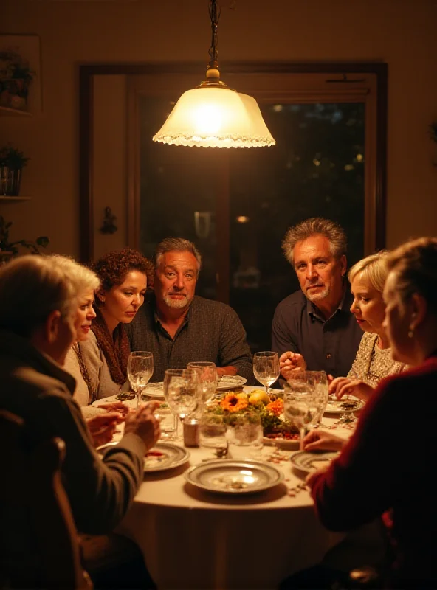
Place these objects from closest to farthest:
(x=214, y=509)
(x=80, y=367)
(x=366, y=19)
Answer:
(x=214, y=509)
(x=80, y=367)
(x=366, y=19)

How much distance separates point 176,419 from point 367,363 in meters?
1.04

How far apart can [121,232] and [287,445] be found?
2.78 m

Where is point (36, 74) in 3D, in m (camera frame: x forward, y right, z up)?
(4.45, -1.22, 1.48)

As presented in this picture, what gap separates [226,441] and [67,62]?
3354 mm

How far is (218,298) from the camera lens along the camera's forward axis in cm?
469

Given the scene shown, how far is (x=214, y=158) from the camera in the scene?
462 cm

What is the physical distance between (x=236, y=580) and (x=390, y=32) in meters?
3.83

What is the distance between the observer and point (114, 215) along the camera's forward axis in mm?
4500

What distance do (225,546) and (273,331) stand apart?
7.11ft

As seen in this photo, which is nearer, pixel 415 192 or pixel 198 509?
pixel 198 509

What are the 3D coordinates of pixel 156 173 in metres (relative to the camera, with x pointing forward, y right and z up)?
(4.73, -0.45, 0.87)

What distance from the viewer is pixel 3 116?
14.6ft

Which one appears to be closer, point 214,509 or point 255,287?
point 214,509

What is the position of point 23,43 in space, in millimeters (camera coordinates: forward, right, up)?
(4422, -1299, 1679)

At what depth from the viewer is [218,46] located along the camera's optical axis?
4.36 m

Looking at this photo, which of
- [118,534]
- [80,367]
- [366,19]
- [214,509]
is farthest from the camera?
[366,19]

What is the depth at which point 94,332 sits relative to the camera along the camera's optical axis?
2992mm

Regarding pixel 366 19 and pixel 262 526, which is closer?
pixel 262 526

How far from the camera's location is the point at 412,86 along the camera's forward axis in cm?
439

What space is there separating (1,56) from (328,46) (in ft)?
7.12

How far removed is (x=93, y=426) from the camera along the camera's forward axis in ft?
6.63

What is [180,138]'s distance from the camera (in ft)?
8.34
